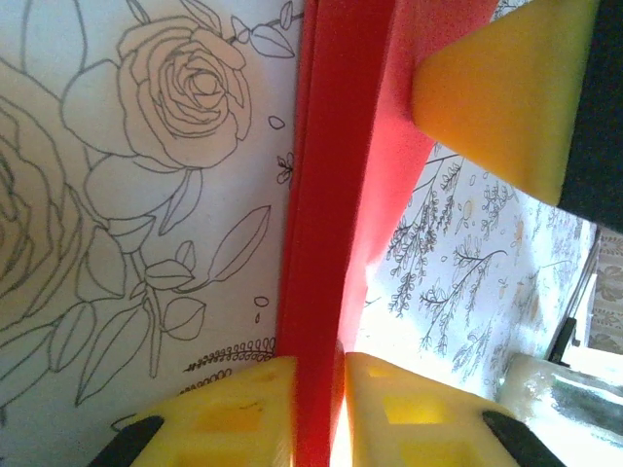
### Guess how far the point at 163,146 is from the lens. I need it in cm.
6.6

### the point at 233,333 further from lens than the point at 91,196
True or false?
true

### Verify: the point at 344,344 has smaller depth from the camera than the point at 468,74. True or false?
false

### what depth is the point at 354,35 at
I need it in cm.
8.4

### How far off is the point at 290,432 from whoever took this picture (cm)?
7.5

